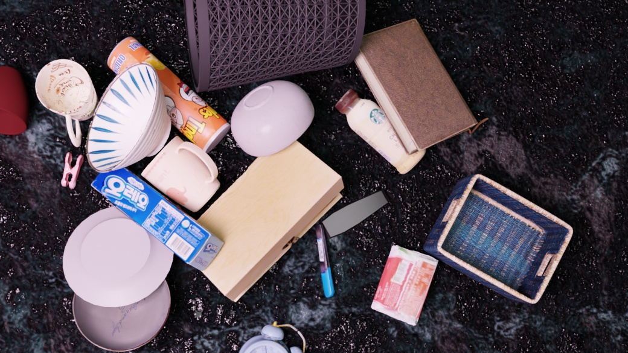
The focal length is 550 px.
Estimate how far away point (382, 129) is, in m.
0.884
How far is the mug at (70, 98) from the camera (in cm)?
86.5
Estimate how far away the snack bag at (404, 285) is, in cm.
91.1
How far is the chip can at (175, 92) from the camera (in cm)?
89.3
